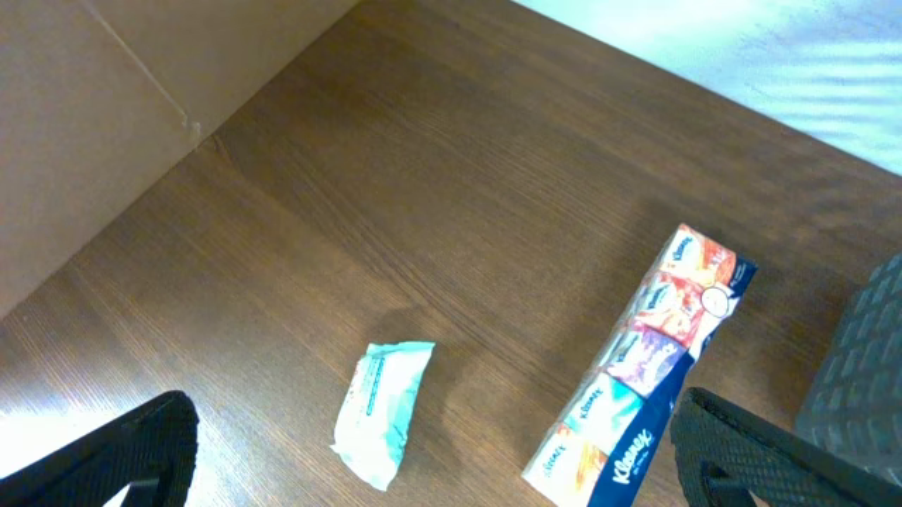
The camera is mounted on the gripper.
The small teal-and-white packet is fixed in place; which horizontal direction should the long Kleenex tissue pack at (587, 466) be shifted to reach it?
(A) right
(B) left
(B)
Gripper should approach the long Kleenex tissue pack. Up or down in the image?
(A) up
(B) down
(B)
